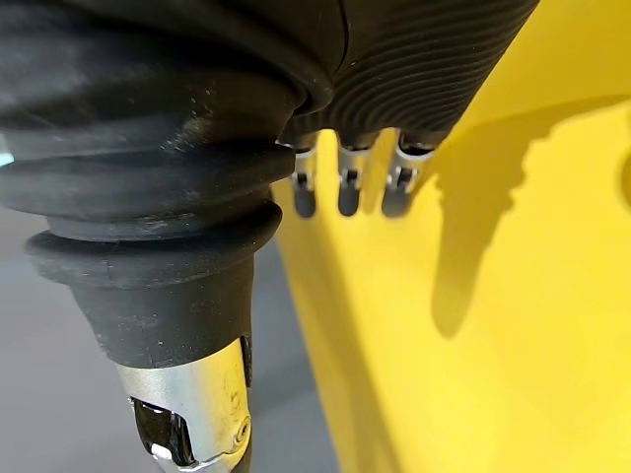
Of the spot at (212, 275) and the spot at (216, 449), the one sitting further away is the spot at (216, 449).
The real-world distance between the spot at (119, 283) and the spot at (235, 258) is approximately 2.2 cm.
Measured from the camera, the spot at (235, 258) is 6.2 cm away.
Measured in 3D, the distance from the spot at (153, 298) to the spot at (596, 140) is 20.3 cm.
